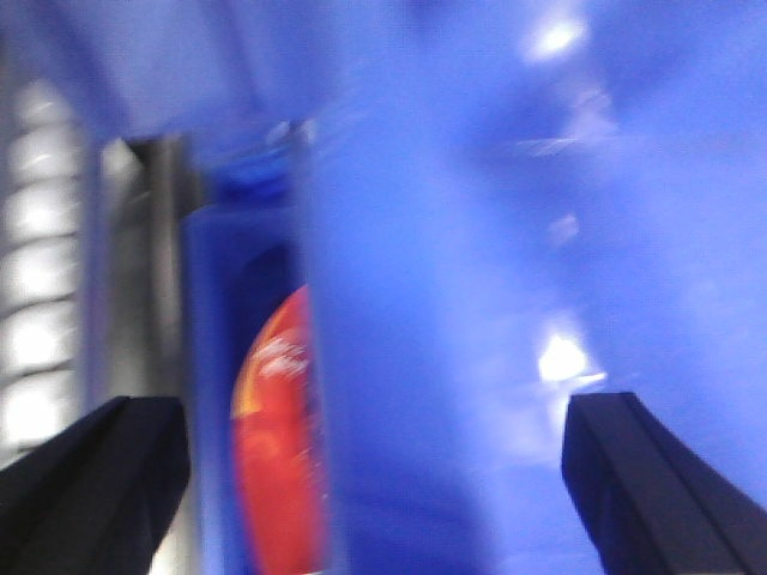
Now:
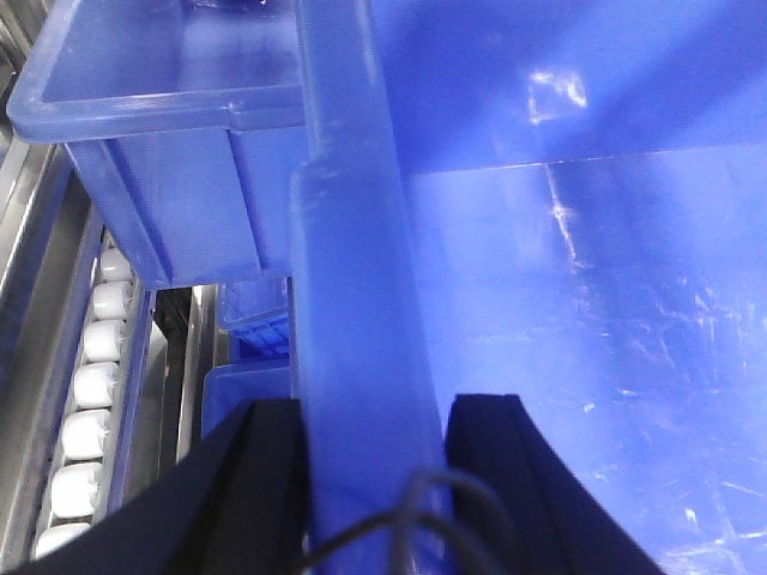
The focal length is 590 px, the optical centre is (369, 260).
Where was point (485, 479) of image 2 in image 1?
on the gripper
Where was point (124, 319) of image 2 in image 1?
[69, 176]
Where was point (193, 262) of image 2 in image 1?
[161, 104]
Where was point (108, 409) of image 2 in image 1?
[65, 302]
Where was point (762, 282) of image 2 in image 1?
out of view
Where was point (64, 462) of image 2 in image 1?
[14, 378]
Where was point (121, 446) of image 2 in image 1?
[89, 353]
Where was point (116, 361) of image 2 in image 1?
[67, 236]
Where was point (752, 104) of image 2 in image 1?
out of view
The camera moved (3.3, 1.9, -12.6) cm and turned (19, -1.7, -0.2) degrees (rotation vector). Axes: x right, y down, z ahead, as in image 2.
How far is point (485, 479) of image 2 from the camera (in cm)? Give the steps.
In image 1: it moves with the camera, so can't triangulate
Estimated depth ≈ 8.4 cm
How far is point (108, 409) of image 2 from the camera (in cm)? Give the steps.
In image 1: (65, 302)
Lens distortion: small
With the camera's turn undone = (65, 302) rotated by (-19, 1.7, 0.2) degrees = (62, 508)
Disparity in y = 508 - 409 = 99 px
Pixels from centre = 508 - 260 = 248 px
Depth = (focal length * move down - pixels from centre * move ahead) / disparity = (590 * 1.9 - 248 * (-12.6)) / 99 = (1121 - (-3124.8)) / 99 = 4245.8 / 99 = 42.9 cm
